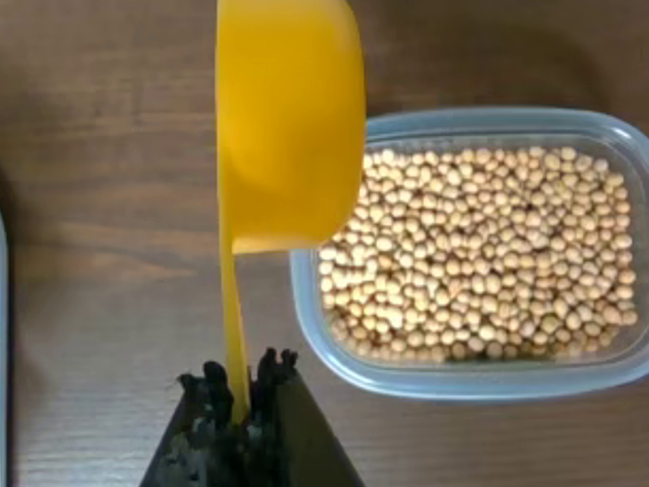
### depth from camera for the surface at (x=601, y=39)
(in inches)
15.2 inches

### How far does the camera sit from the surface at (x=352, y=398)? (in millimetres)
366 millimetres

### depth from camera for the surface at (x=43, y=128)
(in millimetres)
365 millimetres

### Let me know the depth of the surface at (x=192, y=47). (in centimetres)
37.3 centimetres

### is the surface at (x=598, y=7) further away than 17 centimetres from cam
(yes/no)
Yes

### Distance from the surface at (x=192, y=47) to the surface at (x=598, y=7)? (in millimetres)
222 millimetres

